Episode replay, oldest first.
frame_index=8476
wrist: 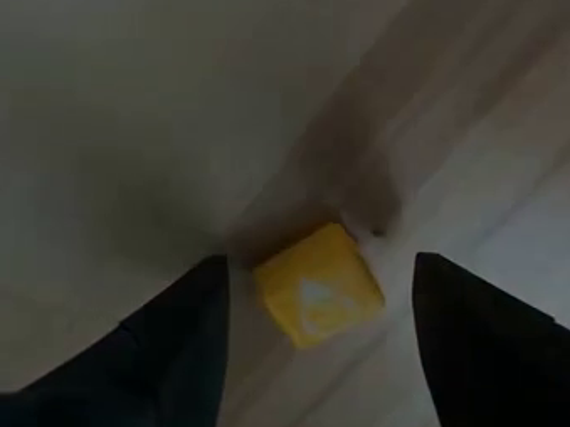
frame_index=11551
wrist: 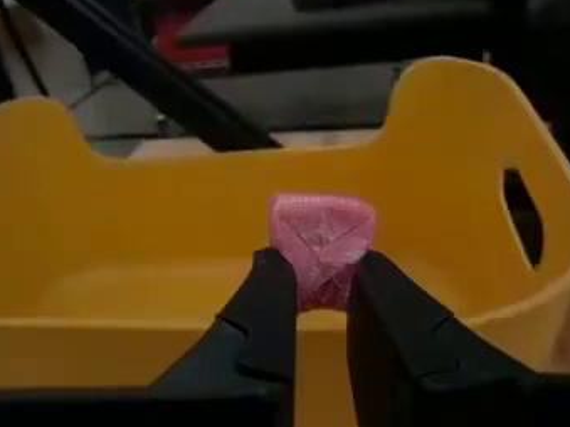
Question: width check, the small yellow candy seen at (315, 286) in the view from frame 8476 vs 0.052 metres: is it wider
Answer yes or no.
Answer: no

